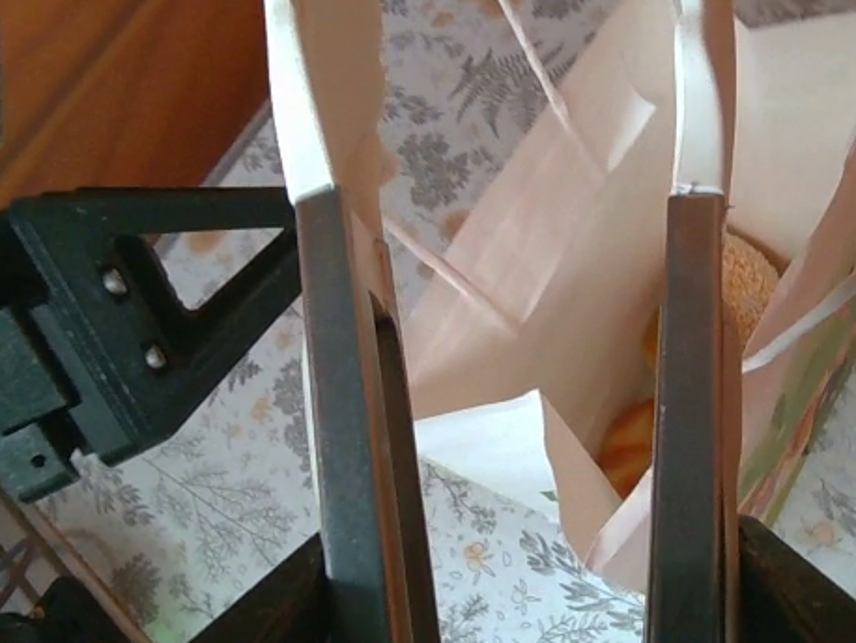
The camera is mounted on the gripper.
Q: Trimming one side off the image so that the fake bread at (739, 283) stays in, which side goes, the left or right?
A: left
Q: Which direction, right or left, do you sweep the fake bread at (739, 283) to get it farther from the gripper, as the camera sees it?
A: right
